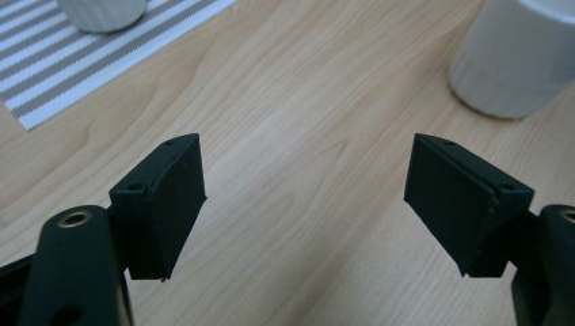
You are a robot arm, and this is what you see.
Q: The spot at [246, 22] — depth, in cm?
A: Depth: 24.2 cm.
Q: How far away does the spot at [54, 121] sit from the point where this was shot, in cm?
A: Approximately 19.1 cm.
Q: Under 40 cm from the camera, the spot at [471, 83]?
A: Yes
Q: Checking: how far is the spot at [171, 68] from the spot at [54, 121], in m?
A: I get 0.083 m.
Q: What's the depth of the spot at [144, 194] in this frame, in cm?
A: About 7.0 cm from the camera.
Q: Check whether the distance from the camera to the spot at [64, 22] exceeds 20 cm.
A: Yes
